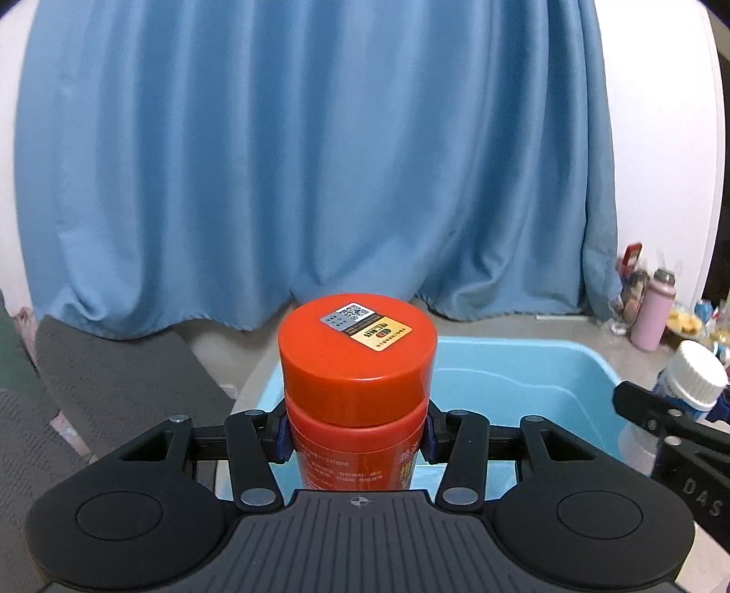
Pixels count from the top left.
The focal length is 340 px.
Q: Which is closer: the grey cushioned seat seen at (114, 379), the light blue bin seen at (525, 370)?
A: The light blue bin
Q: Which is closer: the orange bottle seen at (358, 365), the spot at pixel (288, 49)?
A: The orange bottle seen at (358, 365)
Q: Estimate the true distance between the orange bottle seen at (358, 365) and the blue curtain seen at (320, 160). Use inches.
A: 26.3 inches
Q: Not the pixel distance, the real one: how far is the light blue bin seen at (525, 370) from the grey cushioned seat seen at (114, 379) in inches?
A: 29.7 inches
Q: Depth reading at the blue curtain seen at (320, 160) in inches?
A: 25.8 inches
